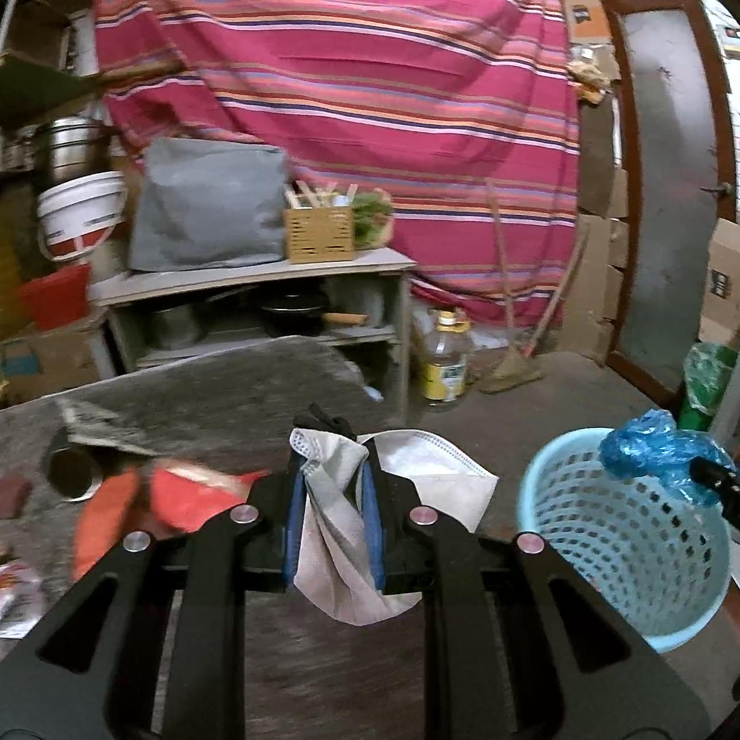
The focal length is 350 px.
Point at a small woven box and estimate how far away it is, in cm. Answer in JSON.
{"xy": [318, 235], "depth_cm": 77.5}
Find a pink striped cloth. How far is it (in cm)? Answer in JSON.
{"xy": [419, 101], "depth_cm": 94.0}
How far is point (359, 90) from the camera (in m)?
0.897
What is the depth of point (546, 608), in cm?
4.2
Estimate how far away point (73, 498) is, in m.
0.253
